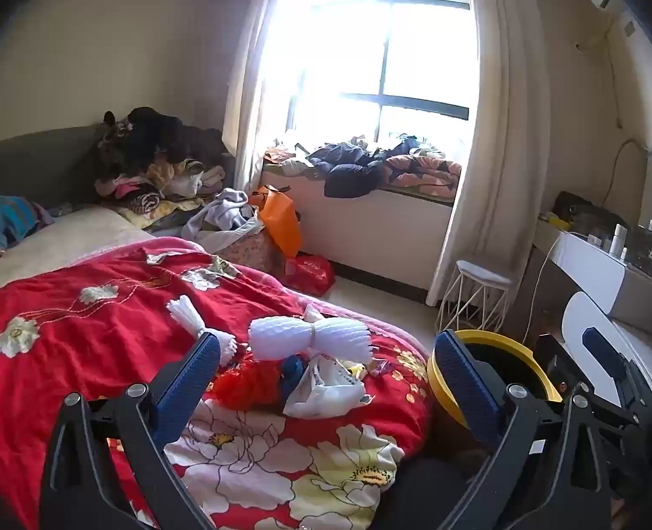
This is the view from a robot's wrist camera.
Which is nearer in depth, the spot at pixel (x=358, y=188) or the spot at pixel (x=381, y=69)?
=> Pretty sure it's the spot at pixel (x=358, y=188).
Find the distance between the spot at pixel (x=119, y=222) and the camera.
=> Depth: 1.00 m.
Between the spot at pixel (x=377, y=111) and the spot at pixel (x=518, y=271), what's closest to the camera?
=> Going with the spot at pixel (x=518, y=271).
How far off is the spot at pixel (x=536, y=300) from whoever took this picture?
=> It's about 1.17 m away.
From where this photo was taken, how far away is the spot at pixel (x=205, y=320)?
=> 0.41 m, roughly.
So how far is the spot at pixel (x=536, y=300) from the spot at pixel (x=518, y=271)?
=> Somewhere around 0.22 m.
